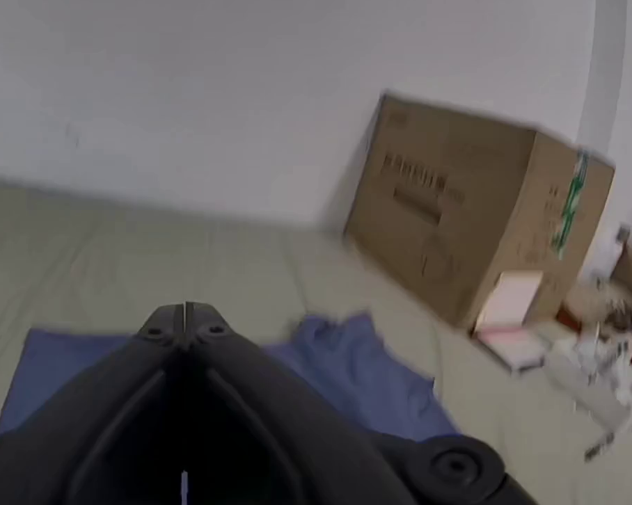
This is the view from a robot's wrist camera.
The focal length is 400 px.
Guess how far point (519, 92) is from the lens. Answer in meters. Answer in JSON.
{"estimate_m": 1.549}

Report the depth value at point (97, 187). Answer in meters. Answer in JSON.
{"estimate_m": 0.981}

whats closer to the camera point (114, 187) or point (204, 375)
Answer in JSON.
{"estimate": "point (204, 375)"}

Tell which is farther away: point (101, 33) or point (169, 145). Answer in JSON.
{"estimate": "point (169, 145)"}

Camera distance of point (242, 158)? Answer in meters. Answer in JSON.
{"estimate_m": 1.137}

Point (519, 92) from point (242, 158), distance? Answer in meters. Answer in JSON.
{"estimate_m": 1.269}

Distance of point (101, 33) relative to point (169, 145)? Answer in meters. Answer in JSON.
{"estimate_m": 0.368}

